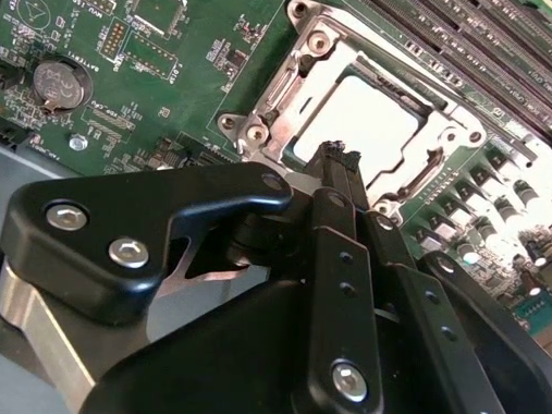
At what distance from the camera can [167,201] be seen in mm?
91

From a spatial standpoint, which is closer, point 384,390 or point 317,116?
point 384,390

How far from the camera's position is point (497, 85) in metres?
0.170

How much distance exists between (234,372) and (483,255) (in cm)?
19.5

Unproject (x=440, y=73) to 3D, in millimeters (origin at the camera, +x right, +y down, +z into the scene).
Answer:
(67, -54, 169)

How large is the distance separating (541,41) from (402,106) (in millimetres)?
57

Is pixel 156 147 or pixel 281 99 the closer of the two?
pixel 281 99

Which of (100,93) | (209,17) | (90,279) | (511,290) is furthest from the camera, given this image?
(511,290)

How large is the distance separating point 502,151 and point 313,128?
8.8 centimetres

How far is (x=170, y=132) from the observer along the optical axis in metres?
0.193

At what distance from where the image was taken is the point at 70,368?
6.8 cm

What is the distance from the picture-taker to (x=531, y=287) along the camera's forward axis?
0.221 metres

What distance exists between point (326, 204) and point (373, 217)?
0.057ft

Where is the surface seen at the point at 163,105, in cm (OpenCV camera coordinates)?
(-4.8, -4.4, 18.6)

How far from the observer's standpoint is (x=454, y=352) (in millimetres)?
78

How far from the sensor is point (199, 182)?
0.102m

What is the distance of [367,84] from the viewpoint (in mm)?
168

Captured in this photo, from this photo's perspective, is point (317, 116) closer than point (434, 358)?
No

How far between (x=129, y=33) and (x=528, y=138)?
17.5cm

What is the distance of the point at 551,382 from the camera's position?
8.7 cm

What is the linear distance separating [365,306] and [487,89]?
0.132 m

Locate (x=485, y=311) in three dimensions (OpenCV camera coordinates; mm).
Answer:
(52, 26, 104)

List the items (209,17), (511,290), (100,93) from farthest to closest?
(511,290) > (100,93) > (209,17)
